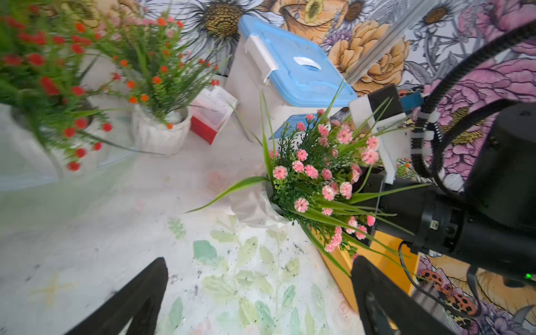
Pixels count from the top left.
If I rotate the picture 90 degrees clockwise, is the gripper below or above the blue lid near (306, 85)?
Above.
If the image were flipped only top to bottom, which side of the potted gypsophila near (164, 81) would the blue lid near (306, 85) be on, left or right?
Right.
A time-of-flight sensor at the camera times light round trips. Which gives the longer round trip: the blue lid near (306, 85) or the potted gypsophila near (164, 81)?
The blue lid.
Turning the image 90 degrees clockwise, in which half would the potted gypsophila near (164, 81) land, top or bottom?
Top.
